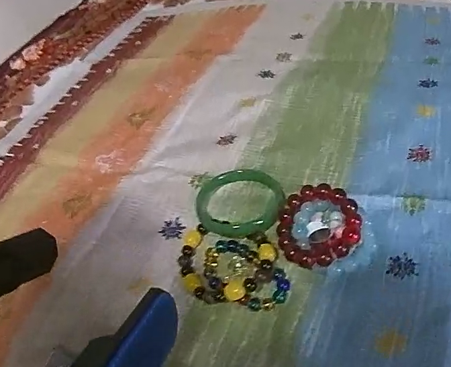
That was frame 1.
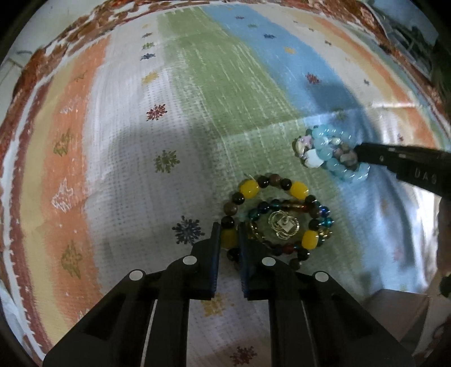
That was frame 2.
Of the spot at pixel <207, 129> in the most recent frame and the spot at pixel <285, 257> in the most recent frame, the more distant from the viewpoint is the spot at pixel <207, 129> in the most recent frame.
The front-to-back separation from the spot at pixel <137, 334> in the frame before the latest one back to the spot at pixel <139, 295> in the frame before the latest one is 21.3 cm.
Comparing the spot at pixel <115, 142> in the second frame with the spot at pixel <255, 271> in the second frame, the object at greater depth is the spot at pixel <115, 142> in the second frame.
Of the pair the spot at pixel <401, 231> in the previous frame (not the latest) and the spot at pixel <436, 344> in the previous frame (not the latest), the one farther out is the spot at pixel <401, 231> in the previous frame (not the latest).
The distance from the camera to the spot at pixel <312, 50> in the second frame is 19.4 cm.
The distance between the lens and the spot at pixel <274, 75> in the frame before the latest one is 48.0 cm.
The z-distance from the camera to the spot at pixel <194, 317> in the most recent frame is 10.0 cm.
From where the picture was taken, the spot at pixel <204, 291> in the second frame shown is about 6.6 cm away.
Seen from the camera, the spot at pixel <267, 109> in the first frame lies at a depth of 43.4 cm.
